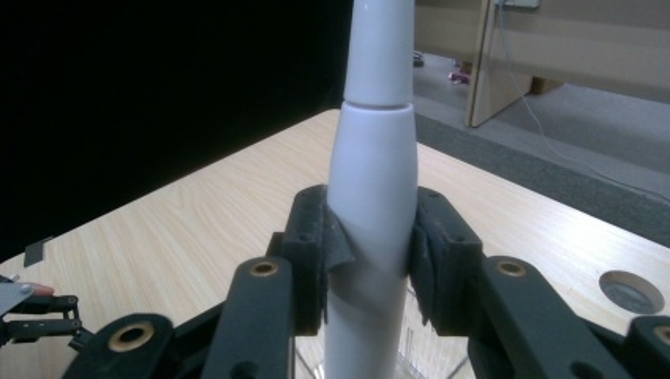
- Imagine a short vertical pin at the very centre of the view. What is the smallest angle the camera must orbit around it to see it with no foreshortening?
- Roughly 39 deg.
